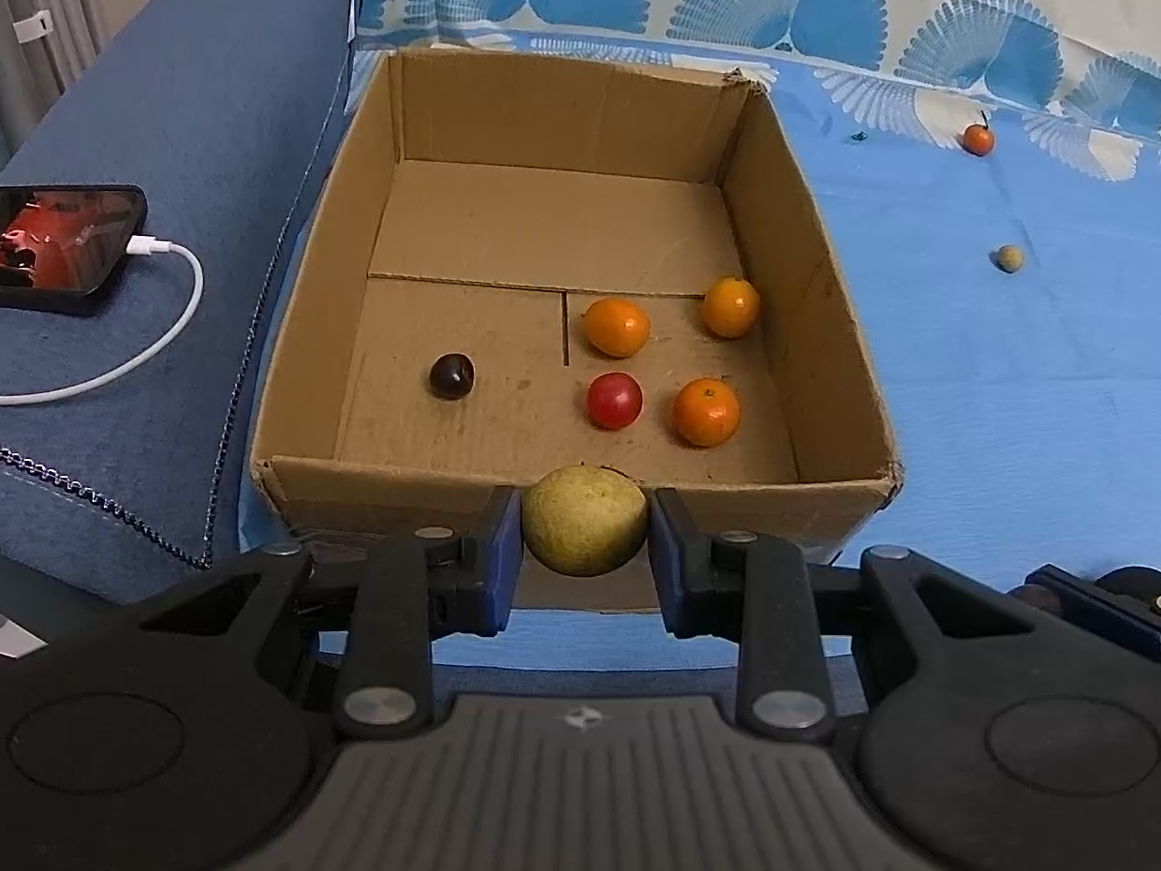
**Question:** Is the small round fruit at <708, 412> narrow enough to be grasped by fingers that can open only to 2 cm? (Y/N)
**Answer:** N

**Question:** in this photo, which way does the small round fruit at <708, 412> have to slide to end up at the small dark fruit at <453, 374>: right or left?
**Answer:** left

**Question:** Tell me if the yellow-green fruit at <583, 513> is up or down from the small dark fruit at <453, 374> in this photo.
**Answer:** down

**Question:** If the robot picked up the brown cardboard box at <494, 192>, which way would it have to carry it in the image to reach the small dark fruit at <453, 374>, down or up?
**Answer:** down

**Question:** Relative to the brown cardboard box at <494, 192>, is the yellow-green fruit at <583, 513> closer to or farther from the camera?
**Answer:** closer

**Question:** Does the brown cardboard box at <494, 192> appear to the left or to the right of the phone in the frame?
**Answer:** right

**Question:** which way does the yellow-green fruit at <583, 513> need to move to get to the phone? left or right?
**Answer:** left

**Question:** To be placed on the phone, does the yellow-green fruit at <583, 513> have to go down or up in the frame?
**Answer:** up

